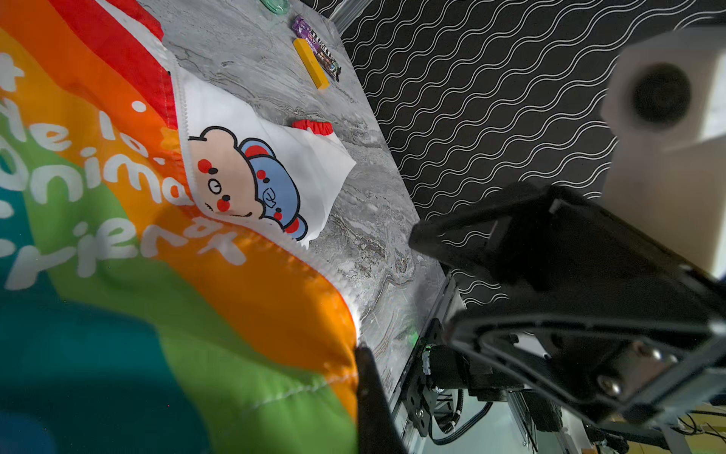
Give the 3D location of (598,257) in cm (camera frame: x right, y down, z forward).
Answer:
(11.2, 1.9, 11.8)

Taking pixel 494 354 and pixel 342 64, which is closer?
pixel 494 354

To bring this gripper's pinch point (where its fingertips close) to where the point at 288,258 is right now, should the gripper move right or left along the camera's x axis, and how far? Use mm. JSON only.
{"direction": "left", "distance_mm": 30}

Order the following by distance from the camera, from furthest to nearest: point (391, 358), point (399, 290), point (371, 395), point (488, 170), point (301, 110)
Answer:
point (488, 170) > point (399, 290) > point (301, 110) > point (391, 358) > point (371, 395)

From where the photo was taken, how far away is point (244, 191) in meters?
0.26

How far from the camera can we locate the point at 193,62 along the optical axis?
0.30 metres

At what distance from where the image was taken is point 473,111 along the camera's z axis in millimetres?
599

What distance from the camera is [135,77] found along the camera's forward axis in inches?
7.41

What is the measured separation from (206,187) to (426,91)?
586mm

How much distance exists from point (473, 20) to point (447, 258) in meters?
0.62

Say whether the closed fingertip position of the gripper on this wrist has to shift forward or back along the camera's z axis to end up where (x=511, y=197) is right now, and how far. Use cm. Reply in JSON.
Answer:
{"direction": "forward", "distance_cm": 5.5}

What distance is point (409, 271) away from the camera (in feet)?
1.76

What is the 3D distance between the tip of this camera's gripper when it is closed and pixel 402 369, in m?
0.37

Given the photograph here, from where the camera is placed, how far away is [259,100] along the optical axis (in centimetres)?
36.6

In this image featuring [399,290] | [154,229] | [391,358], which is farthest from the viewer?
[399,290]

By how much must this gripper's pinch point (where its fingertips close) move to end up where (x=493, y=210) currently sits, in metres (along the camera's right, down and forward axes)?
(0.079, -0.053, 0.053)

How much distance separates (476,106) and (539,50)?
0.14 metres

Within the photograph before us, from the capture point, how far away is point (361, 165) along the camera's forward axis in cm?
53.5

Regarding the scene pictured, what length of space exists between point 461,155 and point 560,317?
0.60 meters

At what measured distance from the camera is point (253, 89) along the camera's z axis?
364 mm

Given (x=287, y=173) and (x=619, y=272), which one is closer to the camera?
(x=619, y=272)

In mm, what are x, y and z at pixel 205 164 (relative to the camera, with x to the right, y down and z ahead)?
(-147, -45, 245)

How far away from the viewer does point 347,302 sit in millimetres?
104

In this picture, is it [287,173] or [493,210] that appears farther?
[287,173]

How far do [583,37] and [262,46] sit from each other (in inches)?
22.97

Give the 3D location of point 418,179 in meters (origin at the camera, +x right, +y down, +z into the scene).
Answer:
(0.169, -0.091, 0.708)

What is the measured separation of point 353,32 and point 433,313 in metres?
0.74
